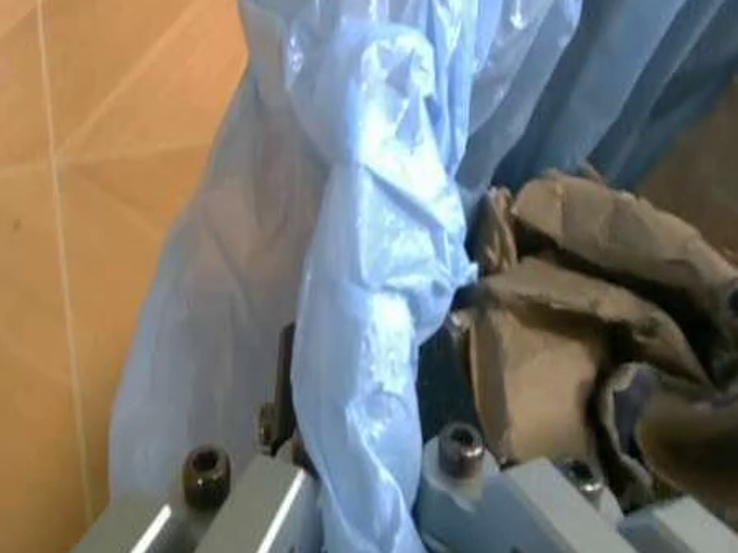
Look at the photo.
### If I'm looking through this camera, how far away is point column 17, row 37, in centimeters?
I'd say 58.1 cm.

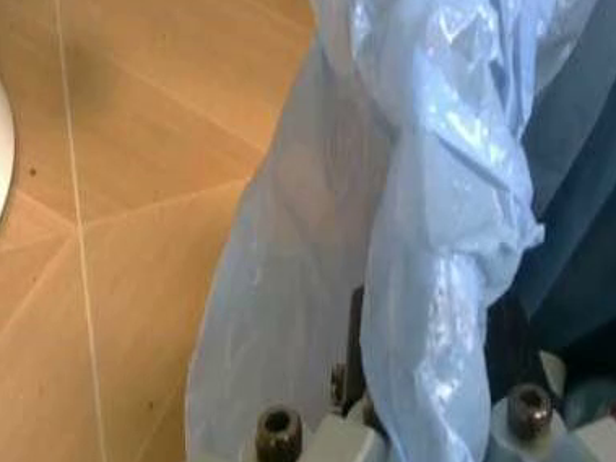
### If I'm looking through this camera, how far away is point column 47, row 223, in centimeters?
I'd say 50.9 cm.

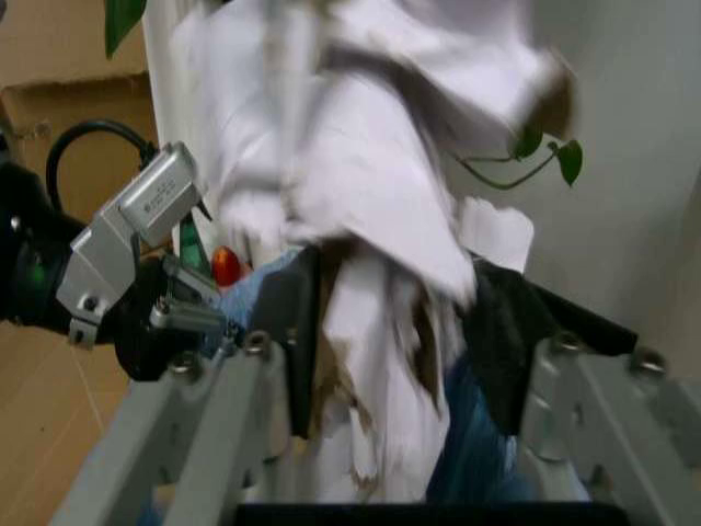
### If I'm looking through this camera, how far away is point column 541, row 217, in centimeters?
I'd say 82.4 cm.

